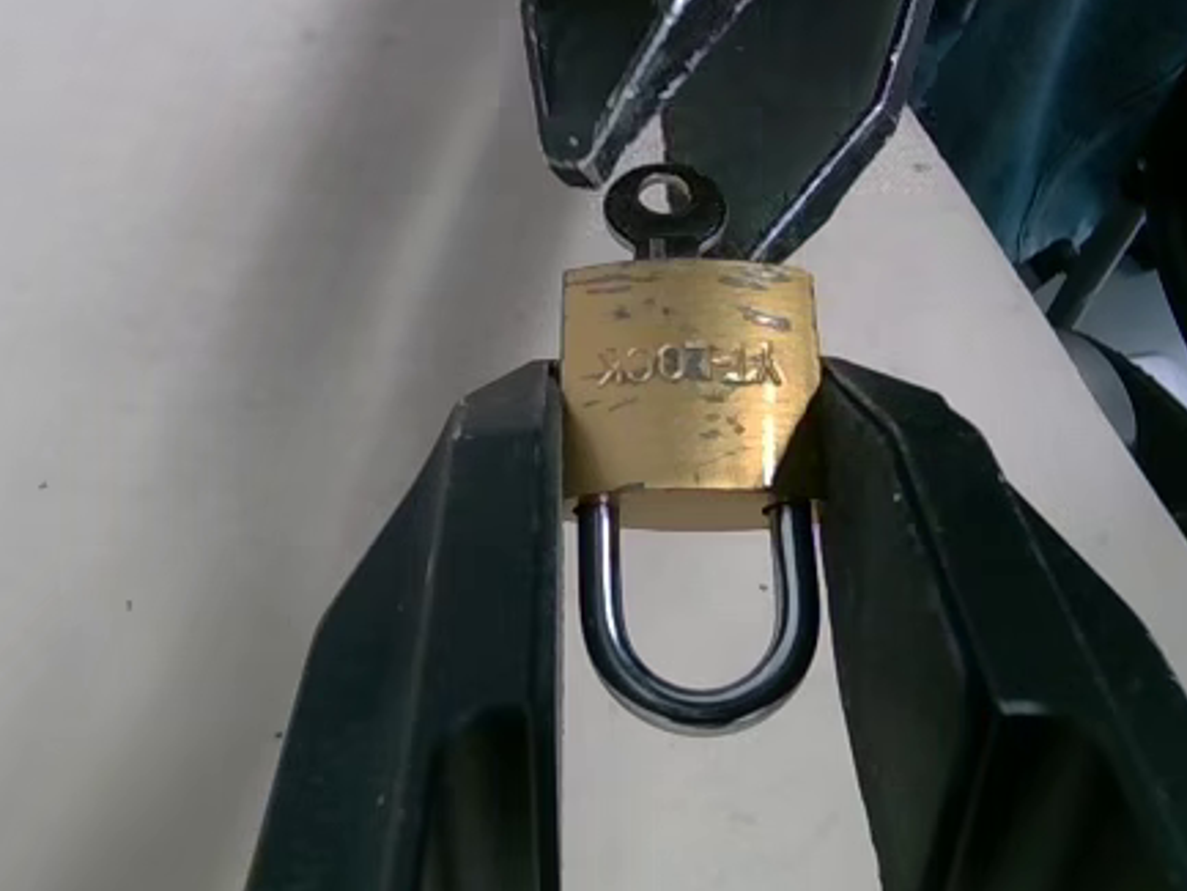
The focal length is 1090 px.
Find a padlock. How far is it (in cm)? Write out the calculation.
Position in the image: (686, 368)
Endpoints: (689, 171), (689, 730)
Size in pixels = 730 - 171 = 559 px
Actual size ≈ 4.9 cm
Distance from the camera = focal length × actual size / size in pixels = 1090 × 4.9 / 559 = 9.6 cm
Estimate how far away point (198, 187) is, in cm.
20.0
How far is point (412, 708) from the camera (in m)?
0.062
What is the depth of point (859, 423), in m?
0.088
